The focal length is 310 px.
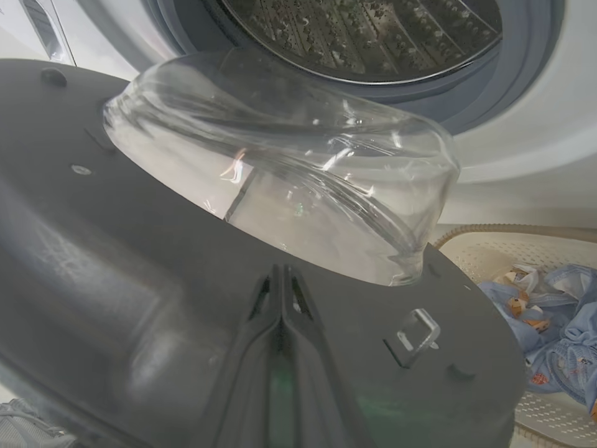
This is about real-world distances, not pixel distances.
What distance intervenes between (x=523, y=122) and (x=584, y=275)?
254 millimetres

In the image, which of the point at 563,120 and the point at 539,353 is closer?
the point at 563,120

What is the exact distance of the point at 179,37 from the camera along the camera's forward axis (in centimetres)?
24.4

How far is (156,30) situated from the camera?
0.776 ft

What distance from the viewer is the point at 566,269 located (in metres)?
0.398

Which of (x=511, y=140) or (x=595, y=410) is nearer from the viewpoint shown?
(x=511, y=140)

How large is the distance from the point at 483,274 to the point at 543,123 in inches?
11.76

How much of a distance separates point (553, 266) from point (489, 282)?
0.316 feet

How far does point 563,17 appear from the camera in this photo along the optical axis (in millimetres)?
161

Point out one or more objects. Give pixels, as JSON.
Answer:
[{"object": "steel drum", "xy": [367, 31]}, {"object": "glass bowl", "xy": [278, 162]}]

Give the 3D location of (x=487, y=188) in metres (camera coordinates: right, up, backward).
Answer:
(0.223, 0.042, -0.381)

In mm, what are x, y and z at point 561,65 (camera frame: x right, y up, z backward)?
(159, 96, -191)

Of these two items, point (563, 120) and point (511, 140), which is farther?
point (511, 140)

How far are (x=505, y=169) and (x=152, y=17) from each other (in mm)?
357

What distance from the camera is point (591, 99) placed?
210 mm

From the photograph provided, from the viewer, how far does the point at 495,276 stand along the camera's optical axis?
19.34 inches

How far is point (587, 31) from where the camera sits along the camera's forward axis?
0.540 ft

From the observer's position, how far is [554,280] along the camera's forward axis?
0.433 meters
